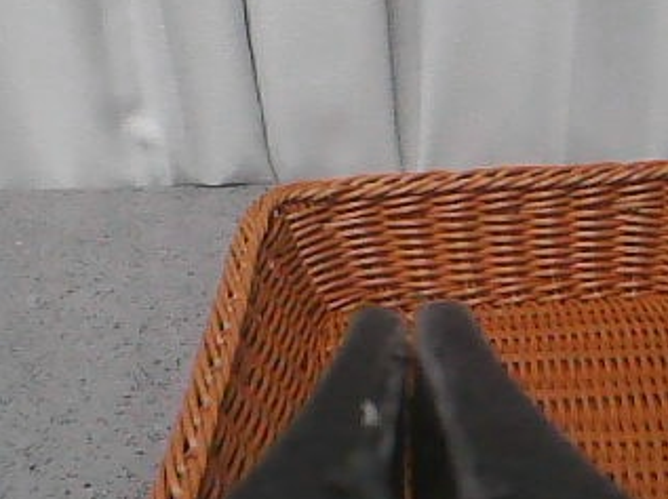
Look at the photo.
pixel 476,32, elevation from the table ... 0.10 m
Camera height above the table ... 0.28 m
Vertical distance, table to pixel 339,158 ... 0.02 m
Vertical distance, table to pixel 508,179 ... 0.07 m
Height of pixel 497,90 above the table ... 0.06 m
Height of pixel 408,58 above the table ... 0.08 m
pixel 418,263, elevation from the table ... 0.03 m
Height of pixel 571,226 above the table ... 0.05 m
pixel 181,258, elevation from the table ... 0.00 m
